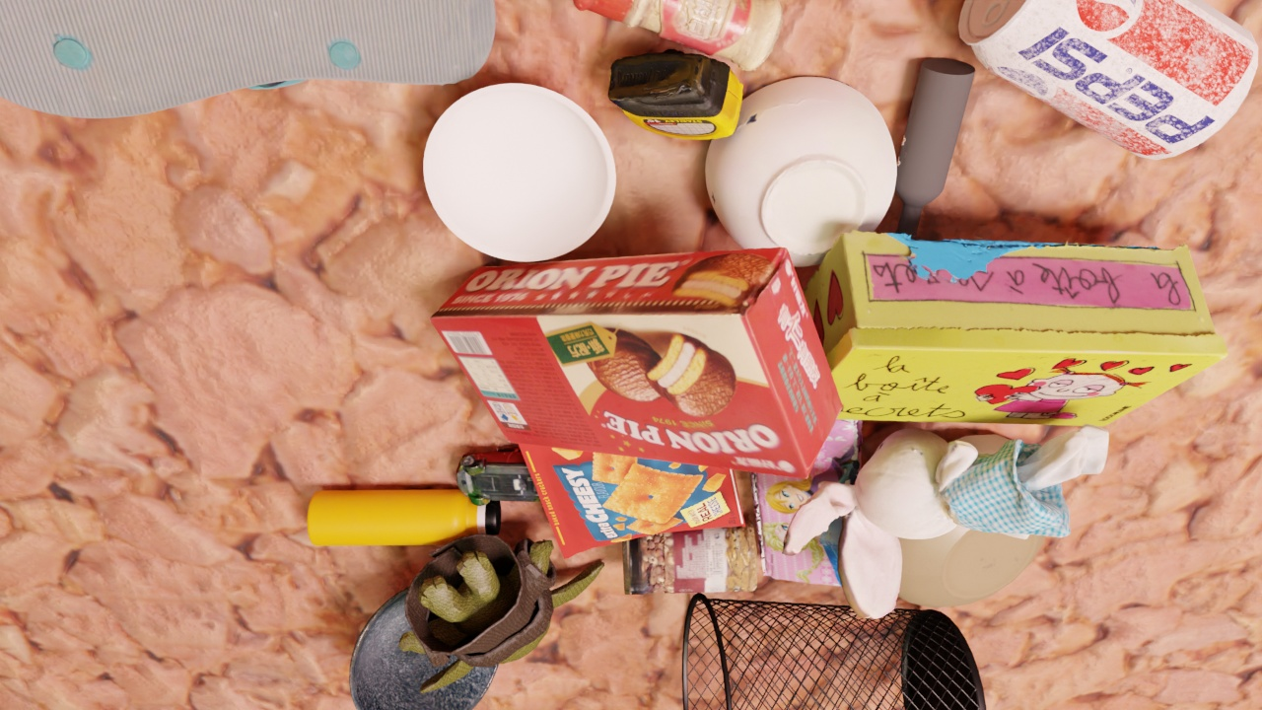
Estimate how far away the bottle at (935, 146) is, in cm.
54.2
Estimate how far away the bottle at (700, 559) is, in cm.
72.9
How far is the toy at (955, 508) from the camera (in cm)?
59.5
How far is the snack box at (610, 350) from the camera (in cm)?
54.1
